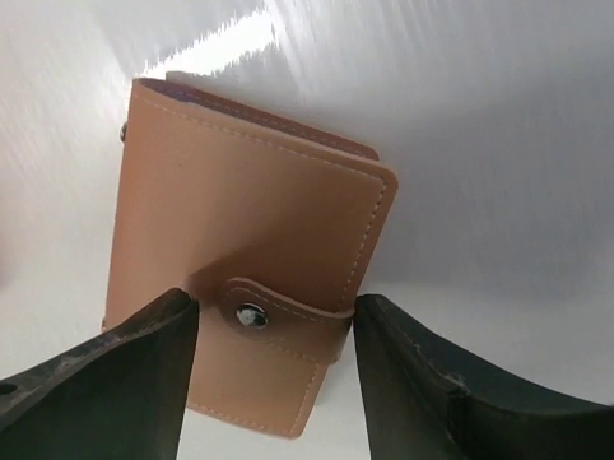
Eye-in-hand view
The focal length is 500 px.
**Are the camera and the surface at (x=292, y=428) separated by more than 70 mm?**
yep

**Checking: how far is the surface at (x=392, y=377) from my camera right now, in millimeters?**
103

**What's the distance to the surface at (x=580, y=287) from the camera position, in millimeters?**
169

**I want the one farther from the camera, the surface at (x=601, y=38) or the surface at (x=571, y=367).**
surface at (x=571, y=367)

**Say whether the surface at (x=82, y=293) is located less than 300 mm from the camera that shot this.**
yep

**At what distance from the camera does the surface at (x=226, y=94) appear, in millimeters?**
159

